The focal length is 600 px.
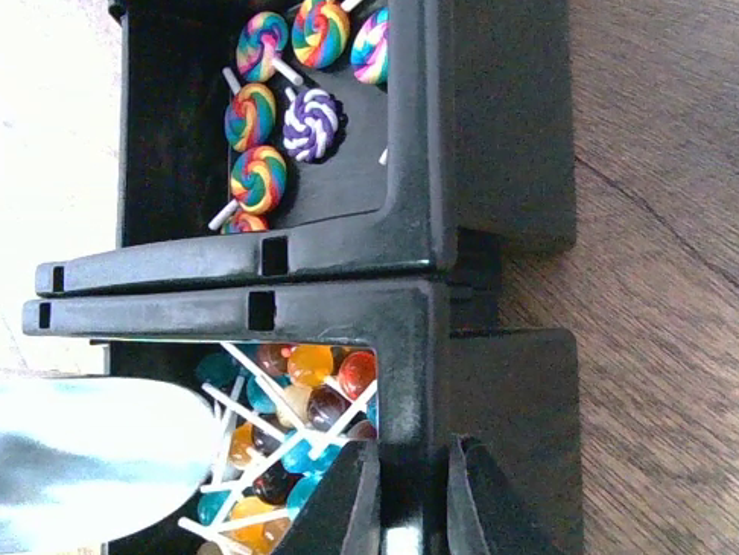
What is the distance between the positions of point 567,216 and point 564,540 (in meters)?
0.074

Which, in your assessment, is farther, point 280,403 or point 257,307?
point 280,403

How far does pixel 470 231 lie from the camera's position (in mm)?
103

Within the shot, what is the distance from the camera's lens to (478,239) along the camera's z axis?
0.108m

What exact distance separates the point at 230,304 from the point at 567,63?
101 mm

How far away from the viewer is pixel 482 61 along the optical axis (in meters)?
0.106

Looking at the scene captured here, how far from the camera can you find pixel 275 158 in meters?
0.217

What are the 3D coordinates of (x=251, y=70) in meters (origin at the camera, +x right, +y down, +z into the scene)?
(-0.045, -0.079, 0.226)

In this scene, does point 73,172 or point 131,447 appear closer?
point 131,447

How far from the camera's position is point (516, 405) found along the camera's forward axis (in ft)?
0.375

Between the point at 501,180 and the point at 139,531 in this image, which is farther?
the point at 139,531

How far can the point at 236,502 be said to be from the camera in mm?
212

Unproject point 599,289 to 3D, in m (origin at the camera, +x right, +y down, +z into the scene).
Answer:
(0.057, 0.003, 0.144)

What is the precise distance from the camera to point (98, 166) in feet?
1.062

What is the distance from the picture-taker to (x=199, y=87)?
236 millimetres

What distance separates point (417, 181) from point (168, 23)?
0.602 feet

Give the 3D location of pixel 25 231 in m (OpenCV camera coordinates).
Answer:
(-0.218, -0.029, 0.386)

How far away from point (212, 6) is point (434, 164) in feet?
0.574

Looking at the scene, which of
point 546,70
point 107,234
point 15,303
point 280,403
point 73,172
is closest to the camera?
point 546,70

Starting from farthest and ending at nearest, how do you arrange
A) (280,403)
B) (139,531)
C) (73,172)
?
(73,172)
(139,531)
(280,403)

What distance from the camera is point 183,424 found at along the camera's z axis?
0.200 meters

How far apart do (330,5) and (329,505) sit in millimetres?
175

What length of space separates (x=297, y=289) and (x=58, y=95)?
13.28 inches
